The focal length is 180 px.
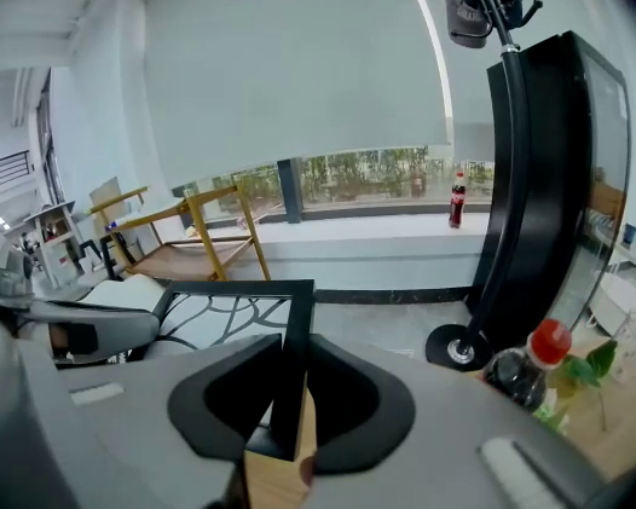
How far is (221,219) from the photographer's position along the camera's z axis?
1143mm

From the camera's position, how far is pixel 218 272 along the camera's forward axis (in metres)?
0.47

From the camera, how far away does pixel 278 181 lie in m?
0.98

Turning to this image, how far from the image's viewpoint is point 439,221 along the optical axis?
79.1cm

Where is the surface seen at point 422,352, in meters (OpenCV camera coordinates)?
(0.409, 0.379, 0.628)

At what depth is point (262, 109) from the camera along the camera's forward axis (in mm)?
689

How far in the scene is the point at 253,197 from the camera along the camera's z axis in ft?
3.47

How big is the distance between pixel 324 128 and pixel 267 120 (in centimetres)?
27.5

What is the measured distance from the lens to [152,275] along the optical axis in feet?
1.76

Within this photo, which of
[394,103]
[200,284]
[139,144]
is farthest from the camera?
[139,144]

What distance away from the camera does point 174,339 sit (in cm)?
12.3

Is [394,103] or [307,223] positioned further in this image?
[307,223]

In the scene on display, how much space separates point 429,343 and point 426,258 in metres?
0.35

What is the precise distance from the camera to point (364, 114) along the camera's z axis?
66.0 centimetres

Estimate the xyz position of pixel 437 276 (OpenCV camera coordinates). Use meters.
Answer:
(0.538, 0.101, 0.763)

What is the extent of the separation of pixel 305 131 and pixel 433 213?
766 mm

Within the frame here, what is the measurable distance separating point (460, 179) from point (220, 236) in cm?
123.4

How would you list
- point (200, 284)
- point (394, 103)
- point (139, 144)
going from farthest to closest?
point (139, 144) > point (394, 103) > point (200, 284)

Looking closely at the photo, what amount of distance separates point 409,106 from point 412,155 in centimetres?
24.5

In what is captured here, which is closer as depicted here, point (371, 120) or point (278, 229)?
point (371, 120)

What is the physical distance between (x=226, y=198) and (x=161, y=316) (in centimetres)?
116.3

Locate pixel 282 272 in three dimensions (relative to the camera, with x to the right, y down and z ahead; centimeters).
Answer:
(-17.6, 9.1, 89.3)

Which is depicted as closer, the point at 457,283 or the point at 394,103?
the point at 394,103
